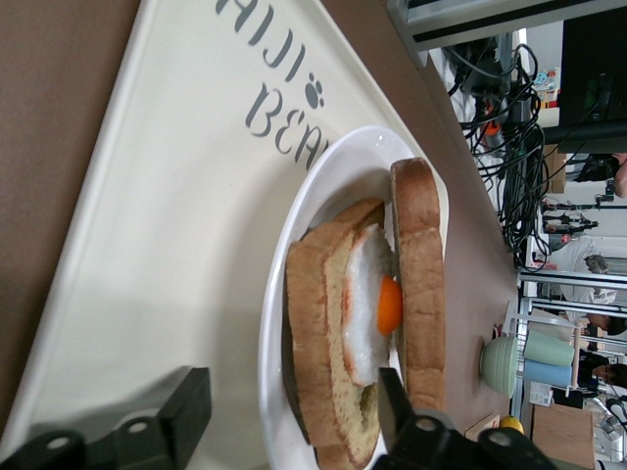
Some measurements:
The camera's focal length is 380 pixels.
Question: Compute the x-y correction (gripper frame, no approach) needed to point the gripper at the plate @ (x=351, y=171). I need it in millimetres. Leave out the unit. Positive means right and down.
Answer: [30, -95]

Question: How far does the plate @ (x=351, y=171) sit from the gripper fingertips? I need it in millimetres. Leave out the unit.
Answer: 115

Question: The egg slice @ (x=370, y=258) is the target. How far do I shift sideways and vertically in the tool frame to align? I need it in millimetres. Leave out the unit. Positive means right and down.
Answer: [39, -49]

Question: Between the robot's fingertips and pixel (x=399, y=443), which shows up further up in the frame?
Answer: the robot's fingertips

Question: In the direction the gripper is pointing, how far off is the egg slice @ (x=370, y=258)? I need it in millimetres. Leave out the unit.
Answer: 39

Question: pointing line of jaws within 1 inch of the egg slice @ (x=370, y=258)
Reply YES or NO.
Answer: NO

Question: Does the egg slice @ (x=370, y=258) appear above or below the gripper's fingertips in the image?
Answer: above

